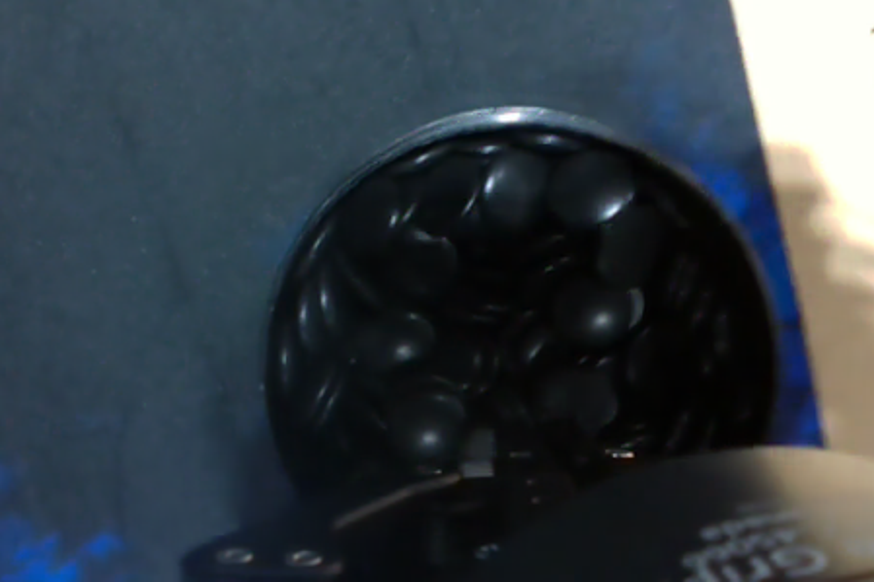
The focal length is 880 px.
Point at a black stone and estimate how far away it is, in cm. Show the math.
Pixel: (594, 176)
Edge pixels: (551, 208), (629, 168)
Span in the image = √((629 − 551)² + (208 − 168)²) = 88 px
Actual span ≈ 2.1 cm
Depth = focal length × actual span ÷ span in the image = 880 × 2.1 ÷ 88 = 21.0 cm
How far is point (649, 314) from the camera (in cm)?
22.9
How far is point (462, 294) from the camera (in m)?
0.23
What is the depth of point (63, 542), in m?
0.30
